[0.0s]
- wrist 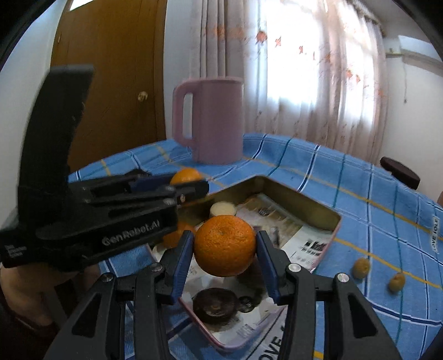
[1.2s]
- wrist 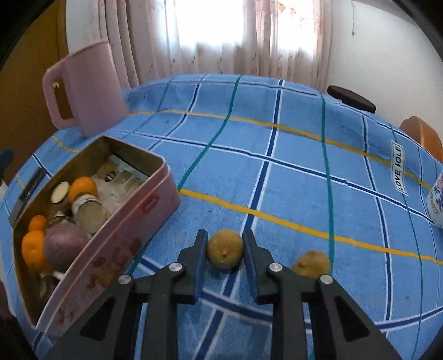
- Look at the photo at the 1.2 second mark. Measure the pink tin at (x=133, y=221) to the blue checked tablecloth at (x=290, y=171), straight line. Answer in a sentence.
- The 3D distance between the pink tin at (x=133, y=221) and the blue checked tablecloth at (x=290, y=171) comes to 161 mm.
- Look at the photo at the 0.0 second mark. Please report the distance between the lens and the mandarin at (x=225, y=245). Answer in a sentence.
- Measured from the camera, the mandarin at (x=225, y=245) is 101 mm away.
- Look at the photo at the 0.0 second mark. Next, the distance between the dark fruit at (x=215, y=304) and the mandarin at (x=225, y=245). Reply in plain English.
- Straight-line distance, the dark fruit at (x=215, y=304) to the mandarin at (x=225, y=245): 58 mm.
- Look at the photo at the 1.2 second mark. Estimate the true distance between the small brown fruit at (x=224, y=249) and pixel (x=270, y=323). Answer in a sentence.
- Measured point to point, the small brown fruit at (x=224, y=249) and pixel (x=270, y=323) are 63 mm apart.
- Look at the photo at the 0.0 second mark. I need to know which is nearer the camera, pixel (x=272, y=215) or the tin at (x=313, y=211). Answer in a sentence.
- Of the tin at (x=313, y=211) and pixel (x=272, y=215), the one nearer the lens is the tin at (x=313, y=211).
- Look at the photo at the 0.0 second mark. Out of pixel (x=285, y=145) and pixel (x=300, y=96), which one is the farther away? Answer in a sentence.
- Comparing pixel (x=285, y=145) with pixel (x=300, y=96), the object at greater depth is pixel (x=300, y=96).
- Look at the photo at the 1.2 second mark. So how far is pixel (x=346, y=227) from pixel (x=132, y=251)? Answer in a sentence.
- Going straight from pixel (x=346, y=227) to pixel (x=132, y=251) covers 190 mm.
